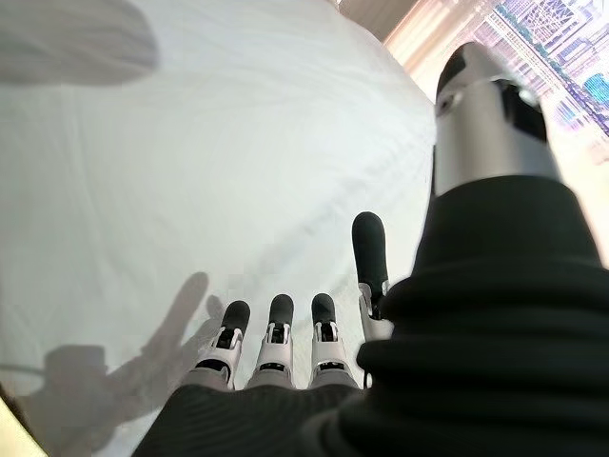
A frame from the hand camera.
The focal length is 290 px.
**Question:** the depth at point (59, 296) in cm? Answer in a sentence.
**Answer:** The range from the camera to point (59, 296) is 16.9 cm.

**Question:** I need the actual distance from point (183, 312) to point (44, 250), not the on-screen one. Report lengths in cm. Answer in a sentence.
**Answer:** Point (44, 250) lies at a distance from point (183, 312) of about 8.8 cm.

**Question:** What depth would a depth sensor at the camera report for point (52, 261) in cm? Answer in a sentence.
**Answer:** In camera coordinates, point (52, 261) has a depth of 17.4 cm.

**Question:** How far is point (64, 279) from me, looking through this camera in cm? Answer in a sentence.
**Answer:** Point (64, 279) appears at a camera distance of 17.3 cm.

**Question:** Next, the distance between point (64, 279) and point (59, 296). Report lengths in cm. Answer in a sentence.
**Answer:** As the crow flies, point (64, 279) to point (59, 296) is 1.0 cm.

